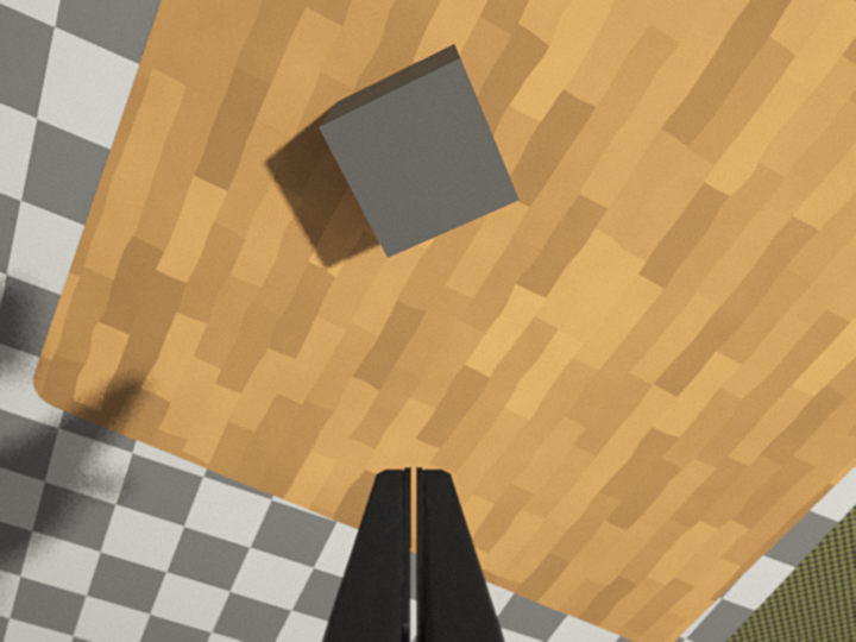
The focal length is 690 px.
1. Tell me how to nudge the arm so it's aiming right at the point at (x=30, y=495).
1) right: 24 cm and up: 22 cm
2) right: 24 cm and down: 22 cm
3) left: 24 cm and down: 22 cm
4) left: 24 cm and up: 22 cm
3
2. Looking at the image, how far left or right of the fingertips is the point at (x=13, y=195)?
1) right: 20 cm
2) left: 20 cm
2
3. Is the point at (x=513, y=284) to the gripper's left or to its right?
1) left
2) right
2
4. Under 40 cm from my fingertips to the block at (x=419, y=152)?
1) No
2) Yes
2
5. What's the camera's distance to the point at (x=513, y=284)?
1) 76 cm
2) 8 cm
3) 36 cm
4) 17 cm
3
